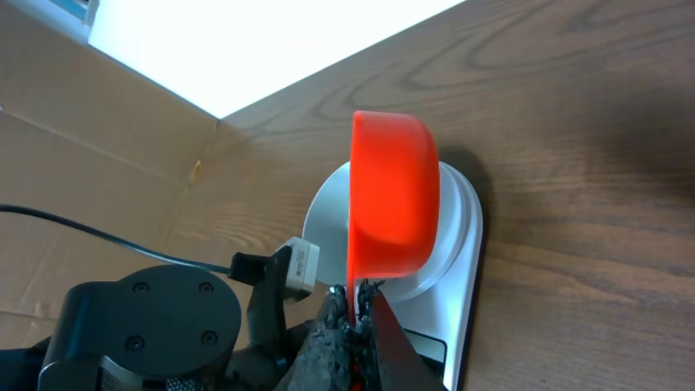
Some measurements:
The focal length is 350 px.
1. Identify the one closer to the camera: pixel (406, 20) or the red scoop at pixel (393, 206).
The red scoop at pixel (393, 206) is in front.
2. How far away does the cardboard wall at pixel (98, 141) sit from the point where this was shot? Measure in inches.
Approximately 32.9 in.
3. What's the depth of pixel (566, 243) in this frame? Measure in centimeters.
The depth is 25.2 cm.
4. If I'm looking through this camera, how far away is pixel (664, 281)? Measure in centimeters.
Looks like 20.7 cm.
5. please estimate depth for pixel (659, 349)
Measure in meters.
About 0.197 m.
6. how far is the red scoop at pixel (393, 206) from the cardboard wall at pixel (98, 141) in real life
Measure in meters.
Roughly 0.965 m.
